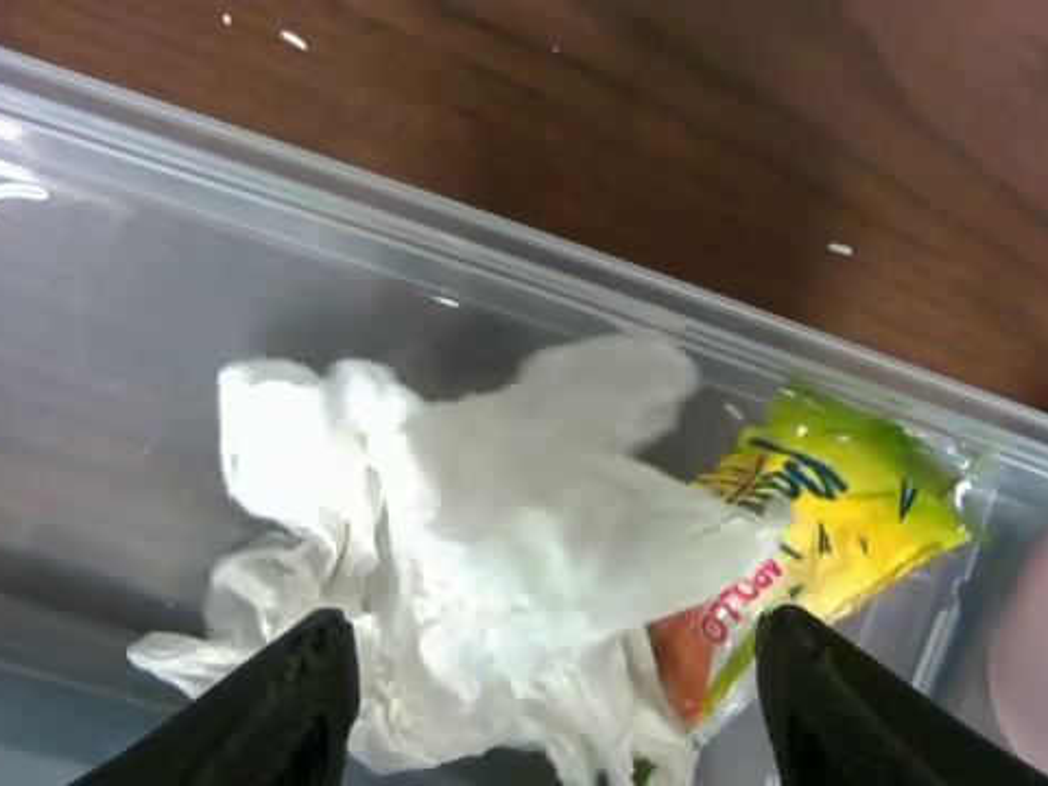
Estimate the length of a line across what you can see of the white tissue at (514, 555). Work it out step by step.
True size ≈ 11.0 cm
Edge pixels: (223, 459), (677, 609)
Apparent size = sqrt((677 - 223)^2 + (609 - 459)^2) = 478 px
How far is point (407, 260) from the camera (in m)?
0.194
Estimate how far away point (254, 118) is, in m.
0.189
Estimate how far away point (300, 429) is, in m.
0.161
